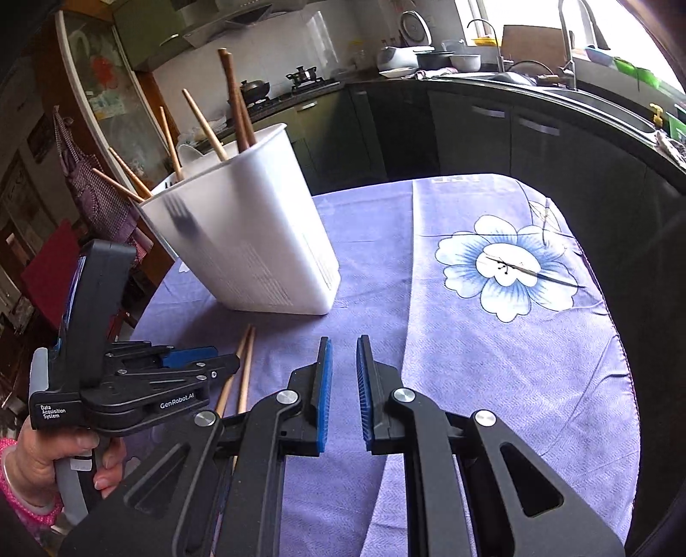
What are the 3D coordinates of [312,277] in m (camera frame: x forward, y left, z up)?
(0.211, 0.022, 0.004)

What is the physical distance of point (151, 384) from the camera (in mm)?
118

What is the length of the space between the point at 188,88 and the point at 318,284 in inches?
92.04

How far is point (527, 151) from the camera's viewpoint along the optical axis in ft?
1.684

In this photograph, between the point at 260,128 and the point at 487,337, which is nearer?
the point at 487,337

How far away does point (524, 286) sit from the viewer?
197 mm

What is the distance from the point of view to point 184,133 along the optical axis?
4.806 feet

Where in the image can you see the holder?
[248, 239]

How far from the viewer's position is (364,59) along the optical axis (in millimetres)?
1646

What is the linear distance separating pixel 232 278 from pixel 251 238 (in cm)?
6.6

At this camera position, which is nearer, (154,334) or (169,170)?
(154,334)

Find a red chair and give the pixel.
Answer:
(46,274)

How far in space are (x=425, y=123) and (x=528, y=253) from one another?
96.2cm

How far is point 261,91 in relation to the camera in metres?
1.433

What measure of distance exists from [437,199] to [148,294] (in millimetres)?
2411

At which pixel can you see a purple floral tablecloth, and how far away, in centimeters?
(506, 266), 21.8 centimeters

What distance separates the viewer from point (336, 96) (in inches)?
56.48

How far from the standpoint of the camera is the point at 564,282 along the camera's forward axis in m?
0.181

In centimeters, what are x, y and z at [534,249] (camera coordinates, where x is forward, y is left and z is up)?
(21.8, -20.0, 3.4)

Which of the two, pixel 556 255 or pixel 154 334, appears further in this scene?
pixel 154 334
